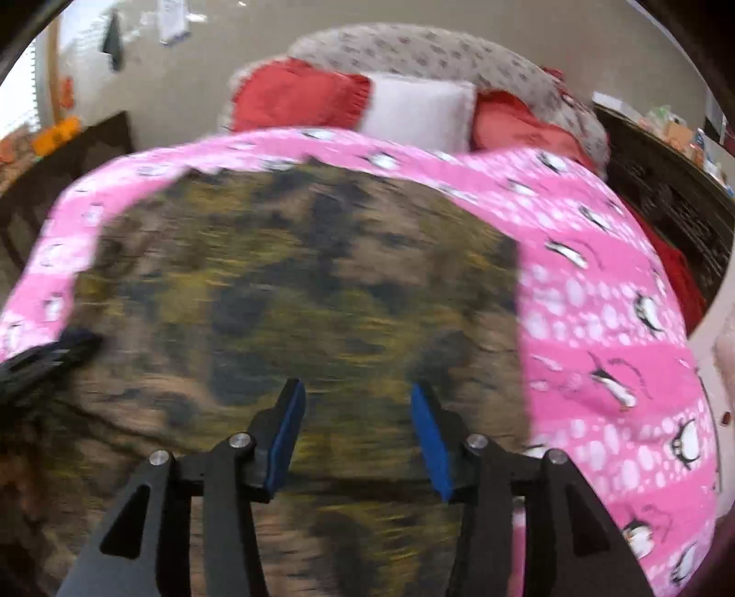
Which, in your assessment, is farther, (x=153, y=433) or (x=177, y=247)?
(x=177, y=247)

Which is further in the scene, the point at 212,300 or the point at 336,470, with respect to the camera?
the point at 212,300

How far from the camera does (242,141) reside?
0.322m

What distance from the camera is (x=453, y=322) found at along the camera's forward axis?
6.39 inches

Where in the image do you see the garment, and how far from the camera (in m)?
[299, 284], 0.178 m

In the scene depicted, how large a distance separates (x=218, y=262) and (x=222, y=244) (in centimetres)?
1.7

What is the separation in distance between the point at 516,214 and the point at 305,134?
30.2 cm

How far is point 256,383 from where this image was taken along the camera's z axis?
14.4 centimetres

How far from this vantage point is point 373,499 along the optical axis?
115 mm

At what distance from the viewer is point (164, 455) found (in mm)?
62

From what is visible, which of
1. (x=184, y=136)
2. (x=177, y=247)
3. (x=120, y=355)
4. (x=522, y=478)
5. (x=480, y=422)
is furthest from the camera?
(x=184, y=136)

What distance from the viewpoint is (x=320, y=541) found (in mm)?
101

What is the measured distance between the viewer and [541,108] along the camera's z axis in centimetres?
54.5

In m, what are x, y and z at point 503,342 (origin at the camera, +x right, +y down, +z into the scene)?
(0.090, 0.018, 0.153)

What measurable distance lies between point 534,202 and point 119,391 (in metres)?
0.431

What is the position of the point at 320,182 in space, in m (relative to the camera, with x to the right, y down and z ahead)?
(-0.030, -0.114, 0.224)

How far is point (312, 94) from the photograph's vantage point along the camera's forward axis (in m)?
0.532

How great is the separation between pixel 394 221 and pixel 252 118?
26.04 inches
